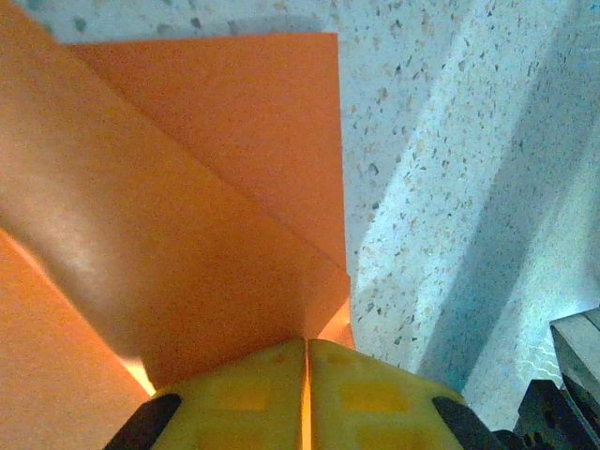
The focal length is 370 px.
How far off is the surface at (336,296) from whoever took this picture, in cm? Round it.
Looks like 10 cm.
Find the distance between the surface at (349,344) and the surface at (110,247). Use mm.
Around 75 mm, point to point.
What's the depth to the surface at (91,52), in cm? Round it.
Somewhere near 5 cm.
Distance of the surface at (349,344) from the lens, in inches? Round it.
Around 4 in.
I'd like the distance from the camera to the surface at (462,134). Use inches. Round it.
Somewhere near 5 in.
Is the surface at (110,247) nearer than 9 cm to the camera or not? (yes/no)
Yes.
